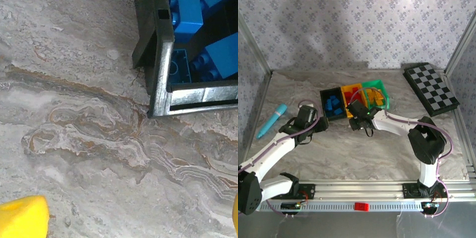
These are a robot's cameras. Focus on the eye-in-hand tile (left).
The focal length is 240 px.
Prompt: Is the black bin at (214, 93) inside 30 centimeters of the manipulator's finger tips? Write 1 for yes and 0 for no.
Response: 1

